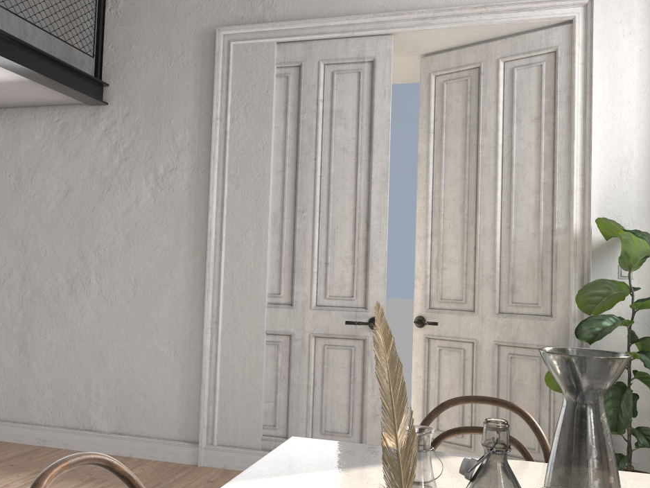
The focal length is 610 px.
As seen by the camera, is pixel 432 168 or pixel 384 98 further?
pixel 432 168

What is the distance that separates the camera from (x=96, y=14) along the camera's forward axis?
452 centimetres

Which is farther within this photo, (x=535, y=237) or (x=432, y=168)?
(x=432, y=168)

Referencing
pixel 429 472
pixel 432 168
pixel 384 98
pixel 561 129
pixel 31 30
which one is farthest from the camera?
pixel 31 30

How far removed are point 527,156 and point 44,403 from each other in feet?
12.2

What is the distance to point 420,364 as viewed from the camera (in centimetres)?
409

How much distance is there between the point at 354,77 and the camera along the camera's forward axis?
3983mm

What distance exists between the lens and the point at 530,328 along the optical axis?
3.63m

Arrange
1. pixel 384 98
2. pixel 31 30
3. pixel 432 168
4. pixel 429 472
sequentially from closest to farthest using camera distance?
pixel 429 472
pixel 384 98
pixel 432 168
pixel 31 30

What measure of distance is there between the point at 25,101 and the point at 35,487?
13.6 ft

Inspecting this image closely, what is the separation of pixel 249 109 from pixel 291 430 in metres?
2.12

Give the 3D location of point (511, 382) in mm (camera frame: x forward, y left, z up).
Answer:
(3706, -1135, -844)

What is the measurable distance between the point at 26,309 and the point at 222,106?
2.08m

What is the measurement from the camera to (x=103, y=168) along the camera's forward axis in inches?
174

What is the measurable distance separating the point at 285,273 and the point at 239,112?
1128 mm

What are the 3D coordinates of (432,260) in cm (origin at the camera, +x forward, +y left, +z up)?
(411, -72, -11)

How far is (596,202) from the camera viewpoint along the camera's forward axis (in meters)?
3.48

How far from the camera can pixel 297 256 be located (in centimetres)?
399

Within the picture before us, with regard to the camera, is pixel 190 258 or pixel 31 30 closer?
pixel 190 258

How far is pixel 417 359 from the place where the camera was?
4.11 metres

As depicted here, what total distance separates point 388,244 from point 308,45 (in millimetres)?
41650

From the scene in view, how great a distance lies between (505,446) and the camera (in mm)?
739

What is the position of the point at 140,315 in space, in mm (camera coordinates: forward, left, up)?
(4263, 1276, -491)
